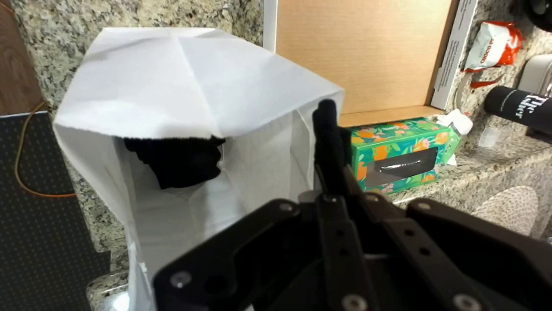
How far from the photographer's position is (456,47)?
2.083ft

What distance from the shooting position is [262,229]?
0.350ft

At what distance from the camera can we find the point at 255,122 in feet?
0.546

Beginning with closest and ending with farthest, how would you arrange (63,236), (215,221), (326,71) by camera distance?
(215,221)
(326,71)
(63,236)

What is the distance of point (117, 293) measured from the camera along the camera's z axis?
43.1 cm

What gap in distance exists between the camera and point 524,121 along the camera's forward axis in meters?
0.721

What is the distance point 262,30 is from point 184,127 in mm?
375

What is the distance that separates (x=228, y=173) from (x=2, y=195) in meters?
1.172

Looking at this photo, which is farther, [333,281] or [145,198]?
[145,198]

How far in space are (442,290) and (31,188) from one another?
4.934ft

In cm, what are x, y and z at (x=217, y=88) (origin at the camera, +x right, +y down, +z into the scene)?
(-3.8, -4.3, 20.1)

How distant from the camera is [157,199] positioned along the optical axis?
1.541 feet

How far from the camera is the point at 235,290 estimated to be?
0.089 meters

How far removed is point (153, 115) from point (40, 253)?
1.548 m

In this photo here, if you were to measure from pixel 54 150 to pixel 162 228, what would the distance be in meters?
1.052

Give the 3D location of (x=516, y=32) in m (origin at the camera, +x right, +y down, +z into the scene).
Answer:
(0.481, -0.250, 0.639)

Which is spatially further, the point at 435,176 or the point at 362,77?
the point at 435,176

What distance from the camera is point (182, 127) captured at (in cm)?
15.6

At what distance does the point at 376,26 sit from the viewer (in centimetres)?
56.0

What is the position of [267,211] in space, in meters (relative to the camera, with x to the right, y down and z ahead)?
(-0.004, 0.020, 0.118)

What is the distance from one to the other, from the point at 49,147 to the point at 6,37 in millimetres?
387

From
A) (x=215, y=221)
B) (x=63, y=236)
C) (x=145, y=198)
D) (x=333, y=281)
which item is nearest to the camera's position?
(x=333, y=281)

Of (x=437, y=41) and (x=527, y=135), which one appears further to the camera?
(x=527, y=135)
